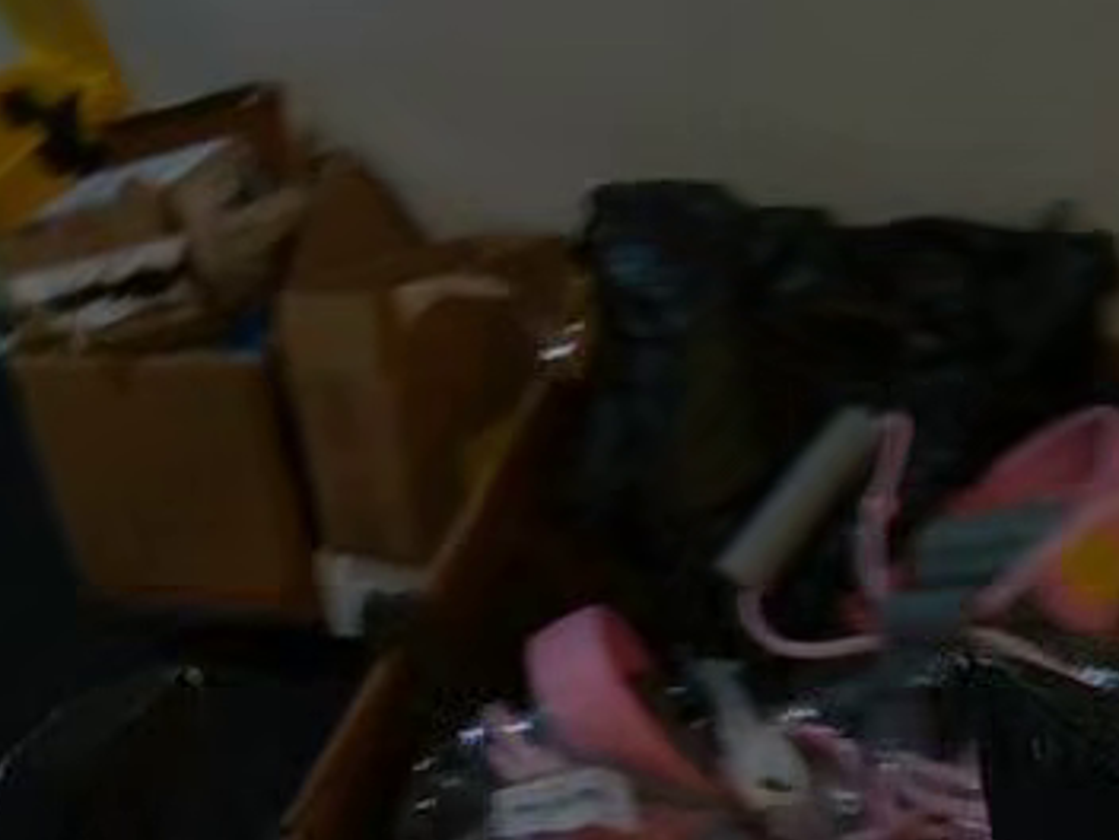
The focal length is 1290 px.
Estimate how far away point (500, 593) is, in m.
0.753
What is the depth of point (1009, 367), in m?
0.652
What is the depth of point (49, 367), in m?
1.029
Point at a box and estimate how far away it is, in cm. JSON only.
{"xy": [408, 342], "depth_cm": 90.2}
